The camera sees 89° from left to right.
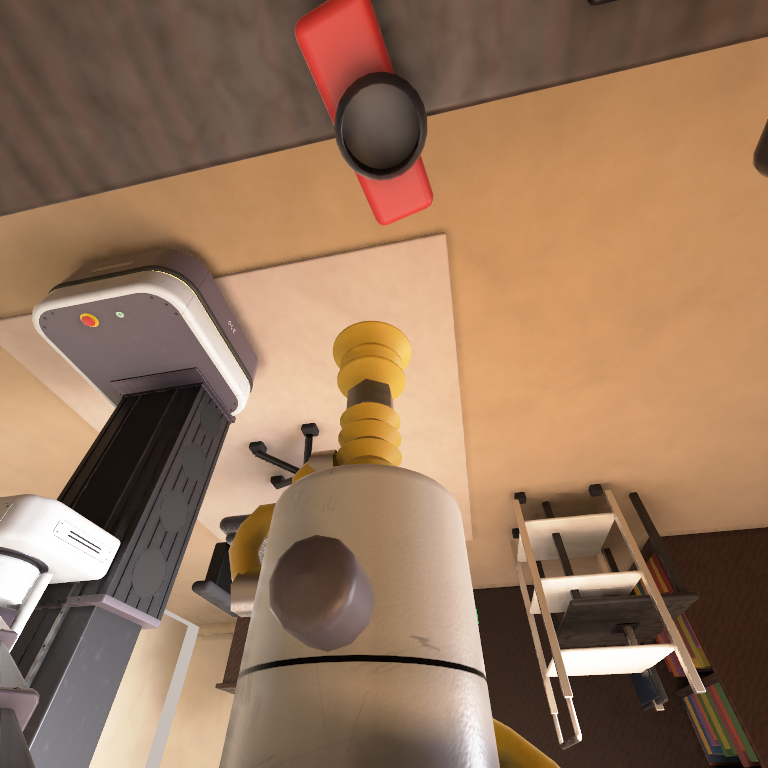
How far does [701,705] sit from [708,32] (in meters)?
3.581

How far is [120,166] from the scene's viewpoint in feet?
1.280

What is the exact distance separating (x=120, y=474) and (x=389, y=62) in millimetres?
1167

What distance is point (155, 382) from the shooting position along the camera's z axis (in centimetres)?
129.4

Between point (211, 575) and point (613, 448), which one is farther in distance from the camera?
point (613, 448)

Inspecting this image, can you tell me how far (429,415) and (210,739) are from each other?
380.3 cm

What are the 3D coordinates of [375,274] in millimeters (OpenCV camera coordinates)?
(-28, -361, 1290)

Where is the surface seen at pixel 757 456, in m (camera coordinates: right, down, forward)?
(1.969, 0.382, 2.065)

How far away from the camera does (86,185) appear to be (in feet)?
1.320

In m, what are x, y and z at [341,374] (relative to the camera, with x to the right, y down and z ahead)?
(-0.012, -0.003, 0.112)

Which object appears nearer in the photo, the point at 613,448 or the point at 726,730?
the point at 613,448

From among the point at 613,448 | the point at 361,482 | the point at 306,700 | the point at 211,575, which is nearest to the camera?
the point at 306,700

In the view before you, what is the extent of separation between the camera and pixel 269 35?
12.72 inches

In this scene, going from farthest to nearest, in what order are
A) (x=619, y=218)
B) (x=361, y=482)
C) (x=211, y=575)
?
1. (x=211, y=575)
2. (x=619, y=218)
3. (x=361, y=482)

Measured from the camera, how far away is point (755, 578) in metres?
2.449

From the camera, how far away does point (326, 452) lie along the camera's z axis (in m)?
0.097

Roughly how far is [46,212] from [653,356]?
2.159 m

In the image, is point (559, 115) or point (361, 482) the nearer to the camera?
point (361, 482)

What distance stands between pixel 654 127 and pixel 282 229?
1051 millimetres

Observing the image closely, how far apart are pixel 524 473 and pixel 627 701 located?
6.673ft

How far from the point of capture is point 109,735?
3.105 metres

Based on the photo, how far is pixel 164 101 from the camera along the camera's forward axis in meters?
0.354

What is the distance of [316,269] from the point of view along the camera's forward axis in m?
1.276
